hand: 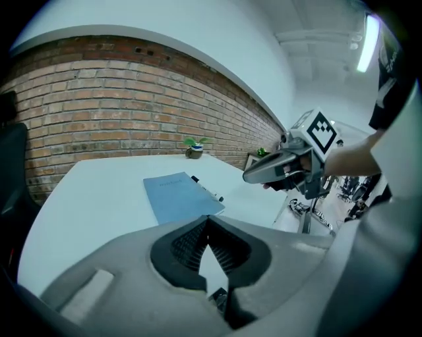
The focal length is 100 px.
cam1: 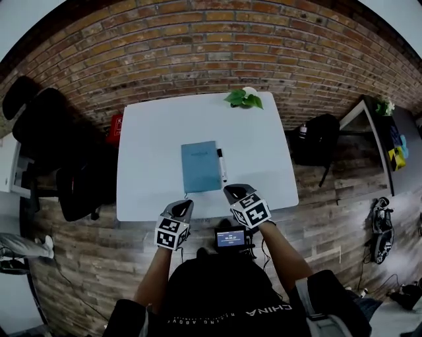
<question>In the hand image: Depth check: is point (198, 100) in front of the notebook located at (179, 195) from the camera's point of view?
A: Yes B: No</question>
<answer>B</answer>
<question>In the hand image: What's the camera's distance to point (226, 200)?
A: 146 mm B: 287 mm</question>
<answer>B</answer>
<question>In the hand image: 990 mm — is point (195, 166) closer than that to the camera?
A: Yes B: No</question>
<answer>A</answer>
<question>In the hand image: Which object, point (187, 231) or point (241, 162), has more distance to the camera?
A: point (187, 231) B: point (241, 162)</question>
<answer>B</answer>
